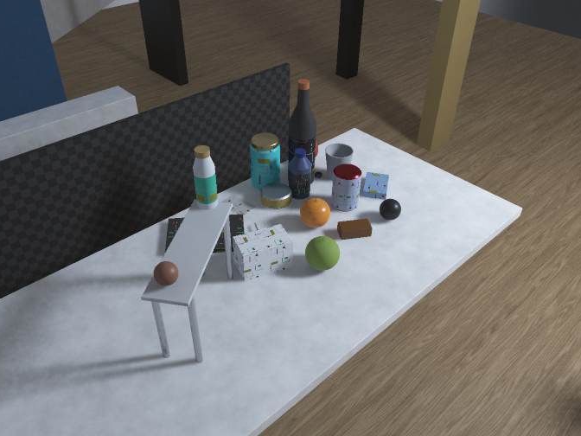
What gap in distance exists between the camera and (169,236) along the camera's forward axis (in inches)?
51.65

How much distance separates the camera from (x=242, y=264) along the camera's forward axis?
1.187 metres

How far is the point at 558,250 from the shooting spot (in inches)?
99.63

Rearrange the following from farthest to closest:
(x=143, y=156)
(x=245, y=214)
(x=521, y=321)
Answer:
(x=521, y=321) → (x=143, y=156) → (x=245, y=214)

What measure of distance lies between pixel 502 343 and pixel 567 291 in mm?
476

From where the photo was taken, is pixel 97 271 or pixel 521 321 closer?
pixel 97 271

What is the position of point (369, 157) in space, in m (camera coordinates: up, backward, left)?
(0.187, -1.641, -0.246)

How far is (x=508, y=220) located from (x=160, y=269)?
37.50 inches

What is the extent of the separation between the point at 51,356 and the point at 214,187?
46.1 centimetres

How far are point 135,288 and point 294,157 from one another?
52.9 centimetres

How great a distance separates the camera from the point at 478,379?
1954 mm

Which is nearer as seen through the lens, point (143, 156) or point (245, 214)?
point (245, 214)

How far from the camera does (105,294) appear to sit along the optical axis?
46.18 inches

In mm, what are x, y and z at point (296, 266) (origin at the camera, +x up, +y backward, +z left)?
(-113, -1252, -13)

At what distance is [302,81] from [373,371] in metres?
1.149

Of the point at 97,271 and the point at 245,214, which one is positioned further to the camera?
the point at 245,214

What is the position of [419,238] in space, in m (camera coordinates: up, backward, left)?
(-0.051, -1.337, -0.327)

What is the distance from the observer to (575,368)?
199.7cm

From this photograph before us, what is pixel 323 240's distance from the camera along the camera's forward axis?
3.959 ft

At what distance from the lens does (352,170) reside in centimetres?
137.9

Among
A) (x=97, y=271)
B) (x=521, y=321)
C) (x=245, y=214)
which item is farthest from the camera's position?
(x=521, y=321)

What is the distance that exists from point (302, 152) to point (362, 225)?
25.2 centimetres

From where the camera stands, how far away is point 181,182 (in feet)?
5.961
